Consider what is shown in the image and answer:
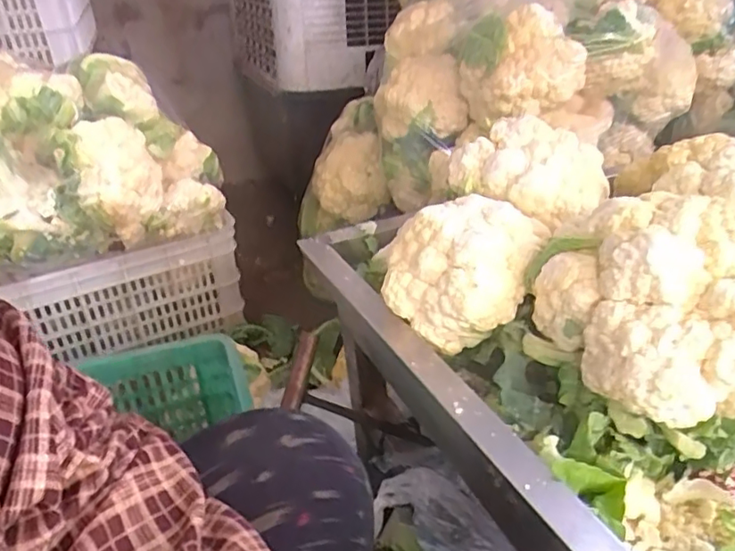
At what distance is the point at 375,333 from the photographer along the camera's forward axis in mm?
542

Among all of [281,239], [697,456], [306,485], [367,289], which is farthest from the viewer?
[281,239]

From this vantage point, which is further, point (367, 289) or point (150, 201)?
point (150, 201)

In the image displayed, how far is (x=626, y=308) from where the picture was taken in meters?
0.41

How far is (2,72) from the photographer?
37.46 inches

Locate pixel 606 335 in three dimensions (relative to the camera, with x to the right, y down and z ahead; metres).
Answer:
(0.168, 0.042, 0.414)

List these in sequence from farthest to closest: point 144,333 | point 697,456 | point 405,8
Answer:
point 405,8 > point 144,333 > point 697,456

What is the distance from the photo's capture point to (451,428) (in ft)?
1.44

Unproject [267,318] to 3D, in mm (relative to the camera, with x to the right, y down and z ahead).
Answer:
(-228, 98, 1339)

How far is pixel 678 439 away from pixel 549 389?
0.13 metres

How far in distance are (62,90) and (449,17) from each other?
27.18 inches

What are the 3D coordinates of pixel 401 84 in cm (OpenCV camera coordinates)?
(6.1, -34.2, 105.2)

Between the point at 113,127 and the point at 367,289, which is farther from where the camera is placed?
the point at 113,127

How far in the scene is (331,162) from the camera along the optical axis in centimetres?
136.8

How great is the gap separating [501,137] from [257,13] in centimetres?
67.3

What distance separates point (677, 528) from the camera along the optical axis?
16.21 inches

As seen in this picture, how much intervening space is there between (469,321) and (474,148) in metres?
0.26

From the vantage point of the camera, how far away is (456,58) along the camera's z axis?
979 millimetres

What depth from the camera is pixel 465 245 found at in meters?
0.51

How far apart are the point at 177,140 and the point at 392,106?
44.0 cm

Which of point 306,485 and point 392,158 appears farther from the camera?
point 392,158

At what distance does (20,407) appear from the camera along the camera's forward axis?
0.884ft

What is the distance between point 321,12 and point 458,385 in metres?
1.12
